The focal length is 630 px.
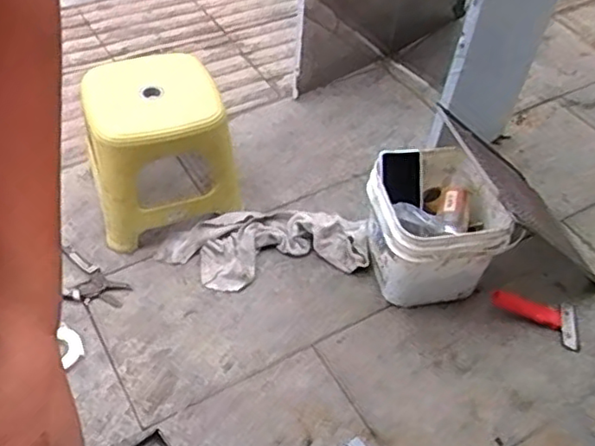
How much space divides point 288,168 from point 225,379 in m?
0.492

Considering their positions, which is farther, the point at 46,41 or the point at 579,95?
the point at 579,95

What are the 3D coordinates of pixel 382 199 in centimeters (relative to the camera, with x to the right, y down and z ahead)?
(13.8, -3.9, 102.5)

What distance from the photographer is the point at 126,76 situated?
1082 mm

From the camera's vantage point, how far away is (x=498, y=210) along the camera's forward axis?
108.2 centimetres

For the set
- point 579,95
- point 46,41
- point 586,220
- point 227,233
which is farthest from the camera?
point 579,95

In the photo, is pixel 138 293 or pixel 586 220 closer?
pixel 138 293

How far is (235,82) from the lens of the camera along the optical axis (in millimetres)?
1513

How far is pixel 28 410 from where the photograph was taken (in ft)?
0.924

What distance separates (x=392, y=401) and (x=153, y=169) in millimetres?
649

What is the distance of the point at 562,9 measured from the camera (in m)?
1.876

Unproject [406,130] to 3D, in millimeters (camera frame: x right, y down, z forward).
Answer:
(248, -210, 1429)

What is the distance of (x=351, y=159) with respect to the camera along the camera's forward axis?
1348mm

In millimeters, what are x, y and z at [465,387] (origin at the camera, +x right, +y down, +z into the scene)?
(275, 269, 1032)

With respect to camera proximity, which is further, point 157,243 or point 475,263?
point 157,243

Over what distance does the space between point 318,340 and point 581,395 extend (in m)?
0.448

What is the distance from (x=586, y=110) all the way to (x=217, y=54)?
0.937 meters

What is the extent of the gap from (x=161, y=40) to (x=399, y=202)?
0.874m

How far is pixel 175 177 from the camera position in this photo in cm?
129.5

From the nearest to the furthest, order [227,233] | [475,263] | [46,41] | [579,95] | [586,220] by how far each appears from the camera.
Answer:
[46,41] < [475,263] < [227,233] < [586,220] < [579,95]

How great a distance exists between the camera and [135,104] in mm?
1079

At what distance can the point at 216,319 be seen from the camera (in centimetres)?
108.2

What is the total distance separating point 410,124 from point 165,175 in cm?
56.1
